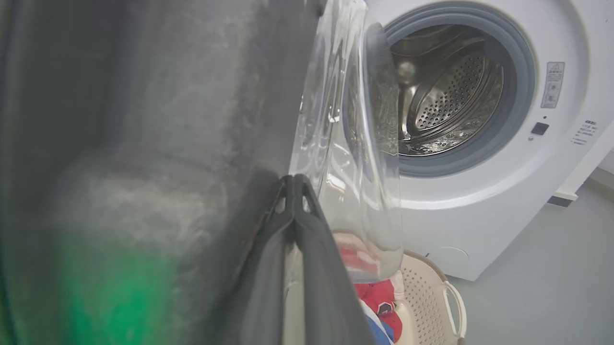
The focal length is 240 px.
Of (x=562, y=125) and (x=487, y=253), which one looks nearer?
(x=562, y=125)

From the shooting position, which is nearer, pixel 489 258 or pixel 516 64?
pixel 516 64

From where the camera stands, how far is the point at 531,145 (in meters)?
0.444

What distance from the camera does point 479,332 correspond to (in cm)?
56.3

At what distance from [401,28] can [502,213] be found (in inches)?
18.25

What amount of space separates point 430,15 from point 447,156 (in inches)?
11.55

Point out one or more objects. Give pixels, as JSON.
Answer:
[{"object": "glass bowl", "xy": [355, 158]}]

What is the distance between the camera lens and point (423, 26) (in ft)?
1.311

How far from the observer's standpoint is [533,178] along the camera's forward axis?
0.460 m

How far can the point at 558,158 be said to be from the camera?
42.7 cm

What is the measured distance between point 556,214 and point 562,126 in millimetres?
937

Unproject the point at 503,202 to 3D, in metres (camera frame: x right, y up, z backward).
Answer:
(0.440, -0.081, -0.503)

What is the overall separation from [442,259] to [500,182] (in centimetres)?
26.6

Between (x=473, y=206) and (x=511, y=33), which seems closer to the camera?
(x=511, y=33)

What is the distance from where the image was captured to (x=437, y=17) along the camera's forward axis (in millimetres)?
387

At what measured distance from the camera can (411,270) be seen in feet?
1.870

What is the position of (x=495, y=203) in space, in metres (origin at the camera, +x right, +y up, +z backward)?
(0.424, -0.083, -0.507)

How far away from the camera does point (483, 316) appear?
0.599 metres
